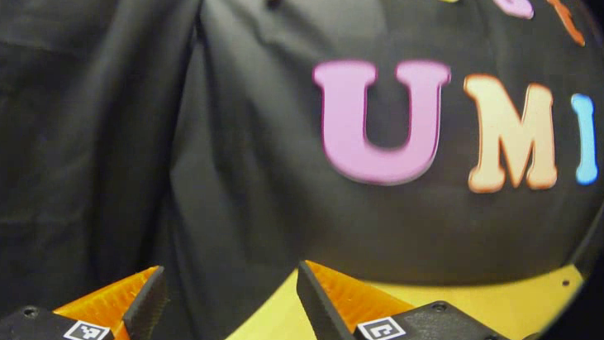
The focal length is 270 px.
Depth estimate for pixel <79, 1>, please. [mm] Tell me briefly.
301 millimeters from the camera.

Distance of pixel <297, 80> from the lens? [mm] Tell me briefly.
Maybe 616 millimeters.

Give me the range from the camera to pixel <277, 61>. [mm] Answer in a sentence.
I'd say 623 millimeters.

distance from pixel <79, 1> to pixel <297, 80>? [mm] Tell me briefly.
roughly 575 millimeters

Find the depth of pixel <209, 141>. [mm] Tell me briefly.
Depth: 688 millimeters.

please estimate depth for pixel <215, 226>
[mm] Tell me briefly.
Roughly 701 millimeters from the viewpoint.

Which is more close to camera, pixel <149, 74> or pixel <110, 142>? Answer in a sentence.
The closer one is pixel <110, 142>.

